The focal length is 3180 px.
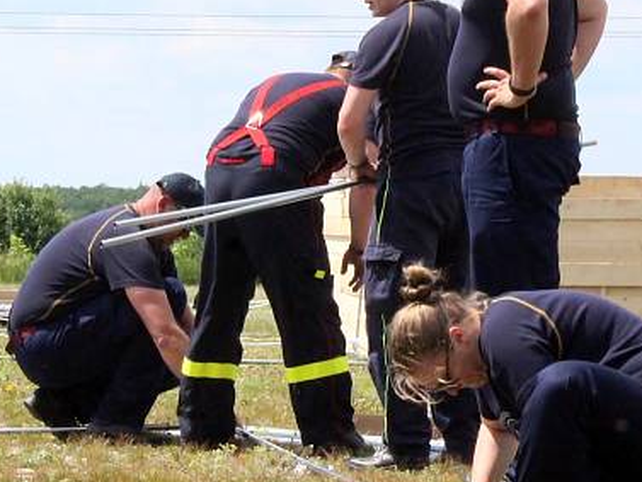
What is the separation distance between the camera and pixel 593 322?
28.5ft

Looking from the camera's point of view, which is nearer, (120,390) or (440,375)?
(440,375)

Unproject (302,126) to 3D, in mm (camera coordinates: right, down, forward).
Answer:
(-77, -469, 13055)

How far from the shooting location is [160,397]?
57.6 ft

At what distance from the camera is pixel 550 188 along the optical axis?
32.7 feet

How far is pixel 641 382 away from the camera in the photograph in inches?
333

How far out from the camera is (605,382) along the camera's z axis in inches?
323

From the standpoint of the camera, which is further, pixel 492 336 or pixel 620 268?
pixel 620 268

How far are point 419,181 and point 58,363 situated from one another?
2478 millimetres

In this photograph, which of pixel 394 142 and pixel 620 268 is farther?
pixel 620 268

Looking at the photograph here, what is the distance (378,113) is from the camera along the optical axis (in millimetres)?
12243

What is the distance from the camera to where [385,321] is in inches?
469

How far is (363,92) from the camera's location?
1207 centimetres

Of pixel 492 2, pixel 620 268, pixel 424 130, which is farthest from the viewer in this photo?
pixel 620 268

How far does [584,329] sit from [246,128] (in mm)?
4678

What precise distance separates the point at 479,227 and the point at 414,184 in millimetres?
2078

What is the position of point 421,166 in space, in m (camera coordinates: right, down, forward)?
(0.38, -0.29, 12.09)

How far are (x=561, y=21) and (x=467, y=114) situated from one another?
0.43 metres

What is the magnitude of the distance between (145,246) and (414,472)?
7.64 feet

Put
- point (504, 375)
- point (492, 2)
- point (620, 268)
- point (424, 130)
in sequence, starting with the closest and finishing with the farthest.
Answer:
point (504, 375) → point (492, 2) → point (424, 130) → point (620, 268)

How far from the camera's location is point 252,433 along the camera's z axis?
13.0 metres

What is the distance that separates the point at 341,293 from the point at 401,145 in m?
14.3

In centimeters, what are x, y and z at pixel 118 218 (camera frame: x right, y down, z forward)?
(-89, -10, 1400)
